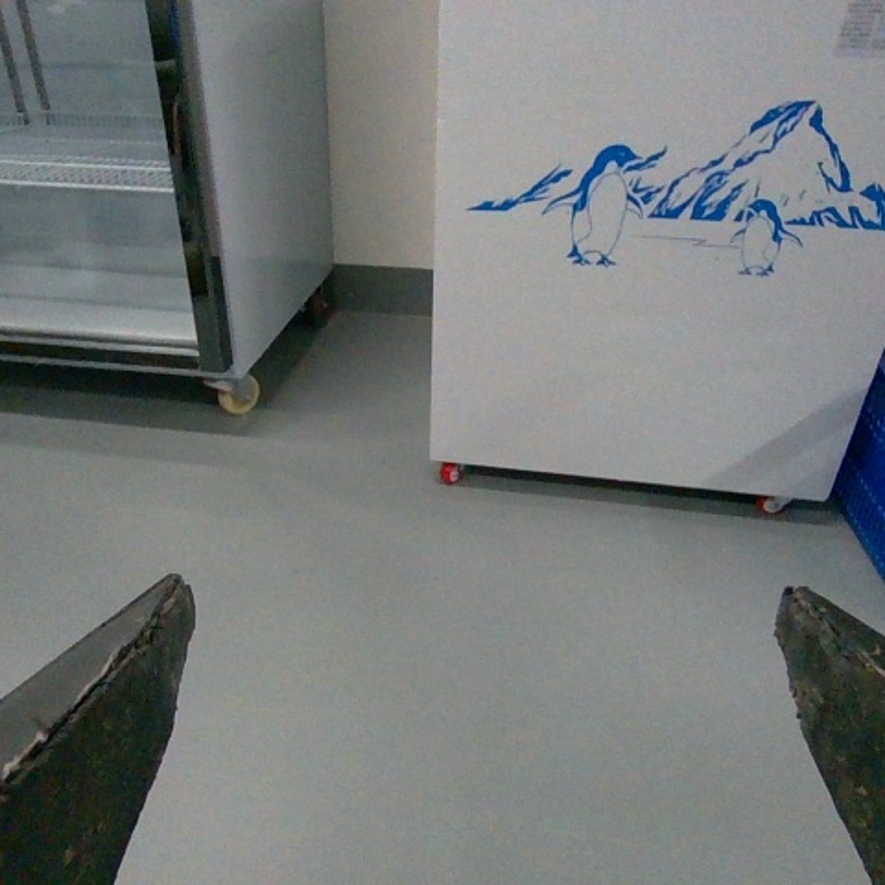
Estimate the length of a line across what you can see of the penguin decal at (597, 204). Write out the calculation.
Physical span: about 12.0 cm
Endpoints: (567, 255), (631, 149)
Span in the image = sqrt((631 - 567)^2 + (255 - 149)^2) = 124 px
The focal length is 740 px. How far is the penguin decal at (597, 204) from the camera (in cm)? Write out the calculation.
Depth = focal length * physical span / span in the image = 740 * 12.0 / 124 = 71.6 cm
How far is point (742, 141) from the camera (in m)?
0.700
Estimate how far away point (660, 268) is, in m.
0.784
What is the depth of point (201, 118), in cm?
85.3
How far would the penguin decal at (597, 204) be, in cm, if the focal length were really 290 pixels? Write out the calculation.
Depth = focal length * physical span / span in the image = 290 * 12.0 / 124 = 28.1 cm
